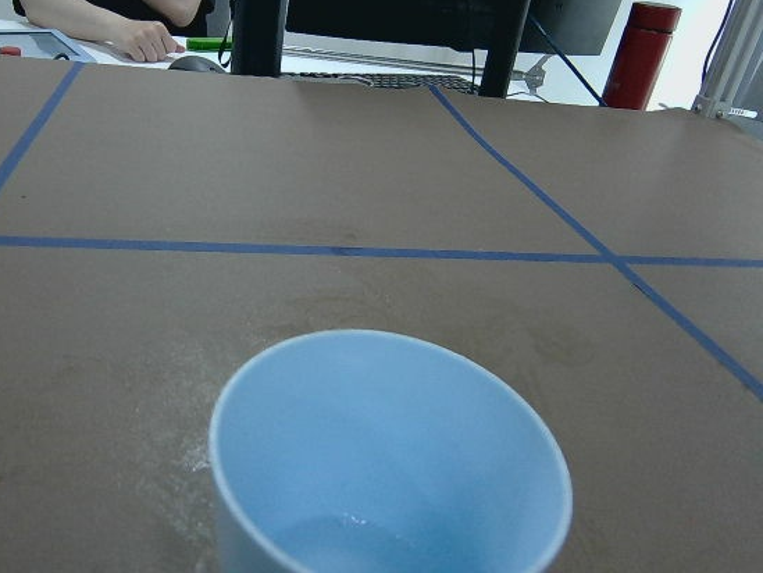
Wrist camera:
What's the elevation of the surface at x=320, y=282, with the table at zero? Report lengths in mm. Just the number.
0
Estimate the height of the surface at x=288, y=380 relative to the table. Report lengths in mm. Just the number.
78
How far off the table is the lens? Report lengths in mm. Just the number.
192
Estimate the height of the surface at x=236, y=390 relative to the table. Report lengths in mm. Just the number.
84
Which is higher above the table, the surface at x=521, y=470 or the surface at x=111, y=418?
surface at x=521, y=470
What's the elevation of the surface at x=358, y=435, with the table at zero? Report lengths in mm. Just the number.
55
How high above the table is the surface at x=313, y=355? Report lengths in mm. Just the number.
84
